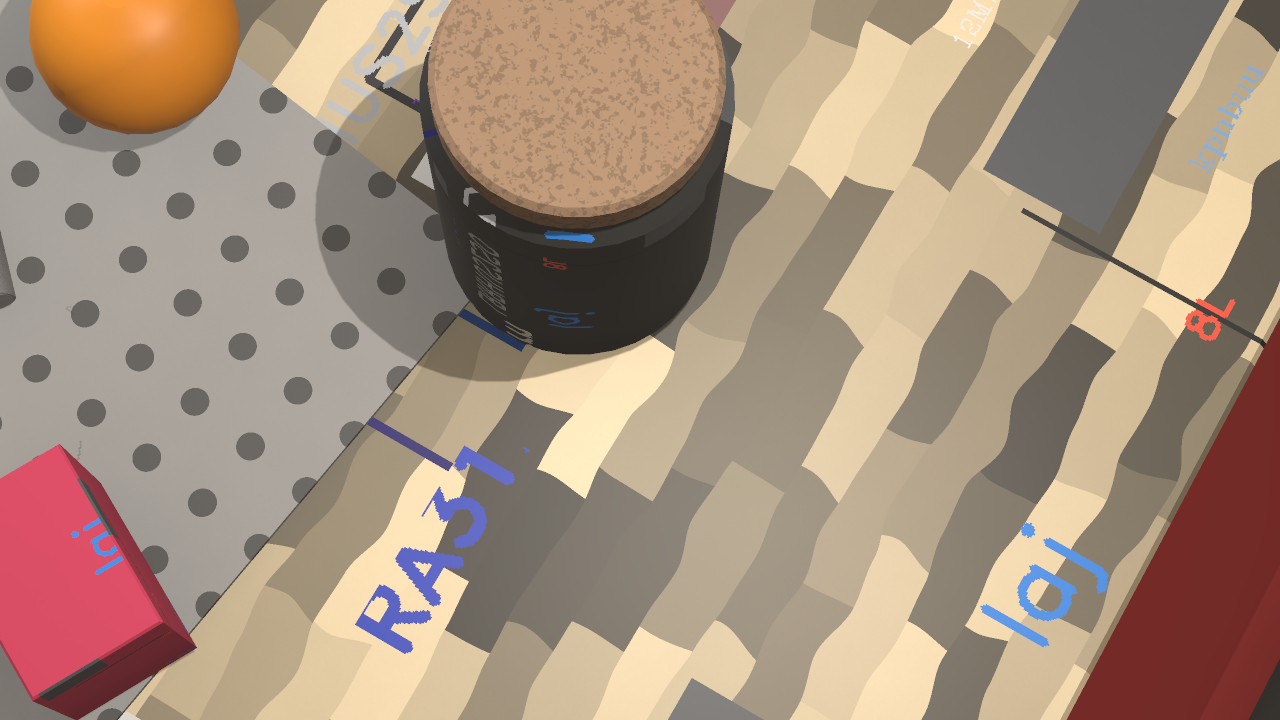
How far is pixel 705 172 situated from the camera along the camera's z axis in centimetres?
66.5

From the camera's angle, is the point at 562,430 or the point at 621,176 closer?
the point at 621,176

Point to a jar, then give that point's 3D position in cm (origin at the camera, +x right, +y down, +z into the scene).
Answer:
(577, 161), at (-1.7, -5.4, 64.6)

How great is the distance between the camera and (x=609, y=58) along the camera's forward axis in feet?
2.145

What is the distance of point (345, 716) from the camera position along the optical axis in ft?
2.494

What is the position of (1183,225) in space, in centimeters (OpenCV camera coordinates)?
(18.3, -4.5, 80.5)

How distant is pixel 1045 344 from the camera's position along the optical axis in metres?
0.794

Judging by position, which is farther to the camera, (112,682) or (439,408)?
(439,408)

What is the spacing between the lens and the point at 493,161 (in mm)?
646

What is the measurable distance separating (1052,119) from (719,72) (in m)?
0.199

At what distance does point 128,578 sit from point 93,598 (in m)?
0.012

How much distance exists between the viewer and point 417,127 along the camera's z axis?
0.807m

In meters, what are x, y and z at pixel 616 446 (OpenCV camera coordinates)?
(-0.008, 0.028, 0.783)

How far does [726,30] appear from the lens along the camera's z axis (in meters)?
0.818

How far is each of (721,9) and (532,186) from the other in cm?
19.8

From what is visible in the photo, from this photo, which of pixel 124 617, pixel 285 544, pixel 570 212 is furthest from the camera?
pixel 285 544

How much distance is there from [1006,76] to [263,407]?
0.901ft

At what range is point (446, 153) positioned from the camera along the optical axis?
0.663 meters
